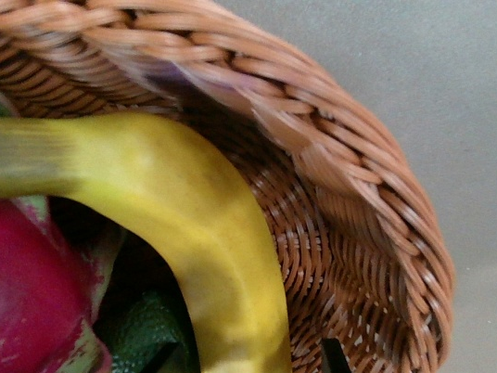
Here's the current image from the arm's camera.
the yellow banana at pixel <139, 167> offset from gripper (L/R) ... left by 2.7cm
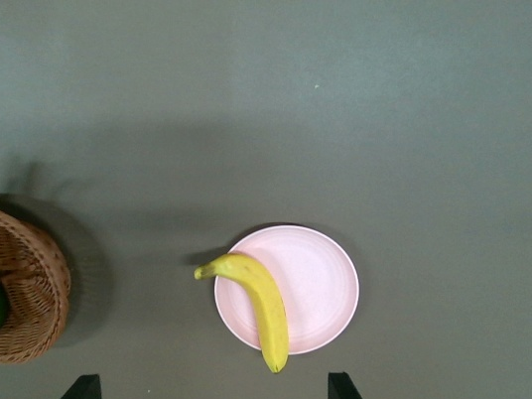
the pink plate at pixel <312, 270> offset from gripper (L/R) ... right by 11.3cm
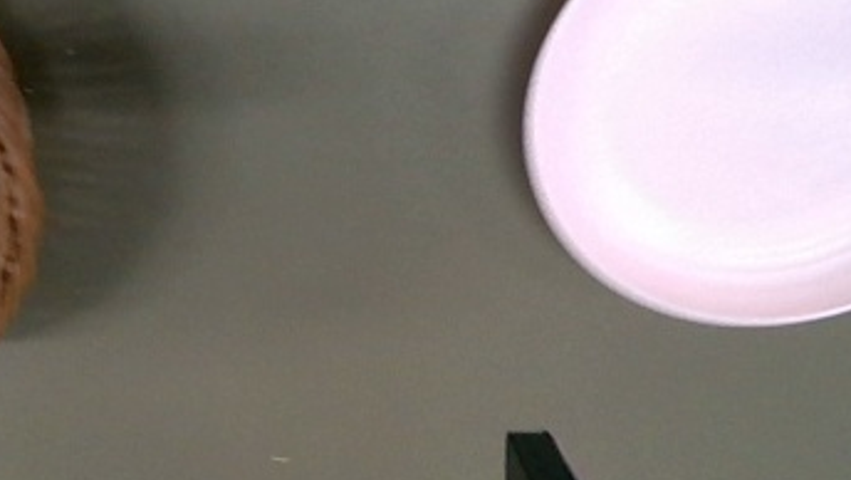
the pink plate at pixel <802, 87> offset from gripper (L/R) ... right by 22.0cm
